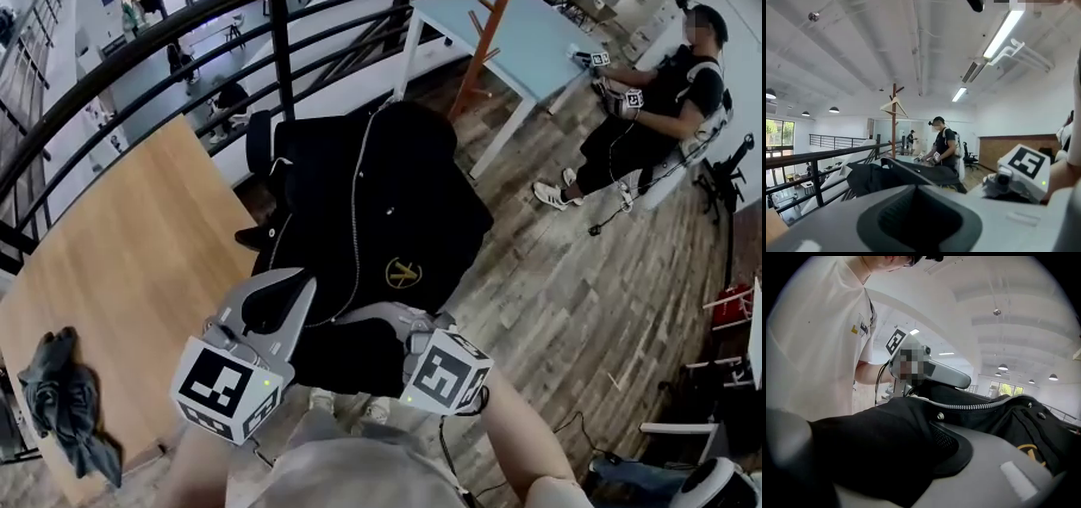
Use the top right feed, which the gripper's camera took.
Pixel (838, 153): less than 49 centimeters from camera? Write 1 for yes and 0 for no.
0
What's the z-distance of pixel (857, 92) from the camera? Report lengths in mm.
Around 5203 millimeters.
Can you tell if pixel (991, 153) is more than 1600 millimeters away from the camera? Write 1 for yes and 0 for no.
1
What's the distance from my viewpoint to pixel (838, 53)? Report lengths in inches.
Around 89.4 inches.
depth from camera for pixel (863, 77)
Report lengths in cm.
Around 389.3 centimeters.
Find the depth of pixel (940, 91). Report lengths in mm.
Around 4901 millimeters.
